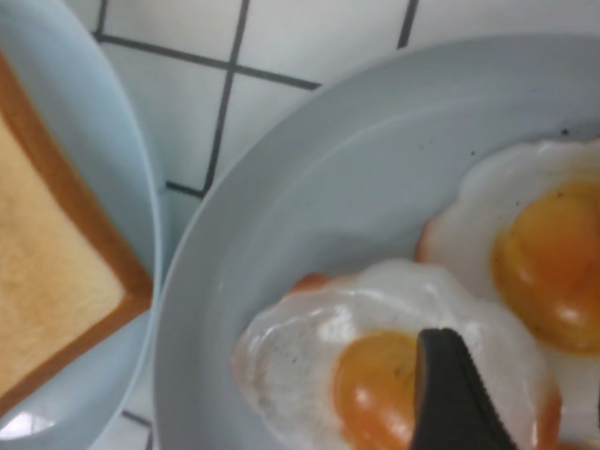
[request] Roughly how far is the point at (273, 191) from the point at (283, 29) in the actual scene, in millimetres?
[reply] 47
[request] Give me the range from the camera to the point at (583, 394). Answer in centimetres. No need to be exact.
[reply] 14
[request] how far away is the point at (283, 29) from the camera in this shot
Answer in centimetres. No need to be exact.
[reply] 17
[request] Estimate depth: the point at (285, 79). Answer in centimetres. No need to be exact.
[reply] 17
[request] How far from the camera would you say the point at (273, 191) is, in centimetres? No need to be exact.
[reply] 16
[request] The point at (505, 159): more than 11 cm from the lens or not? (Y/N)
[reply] Y
